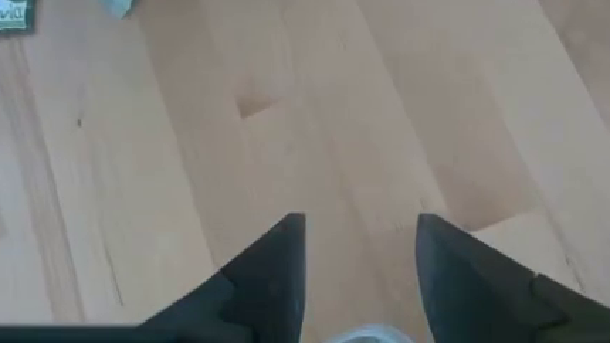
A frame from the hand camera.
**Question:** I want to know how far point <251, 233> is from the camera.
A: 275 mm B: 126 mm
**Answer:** A

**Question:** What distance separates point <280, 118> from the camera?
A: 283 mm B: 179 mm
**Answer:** A

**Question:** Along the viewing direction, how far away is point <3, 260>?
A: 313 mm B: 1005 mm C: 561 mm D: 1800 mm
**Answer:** A

